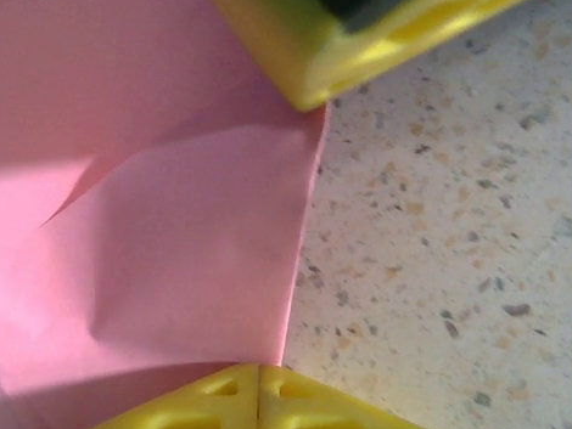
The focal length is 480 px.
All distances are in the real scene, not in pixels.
[INFO] the point at (198, 264) → the point at (164, 249) length: 1 cm.
[INFO] farther from lens, the point at (179, 395) or the point at (164, 249): The point at (164, 249).
[INFO] viewer distance to the point at (198, 264): 10 cm.
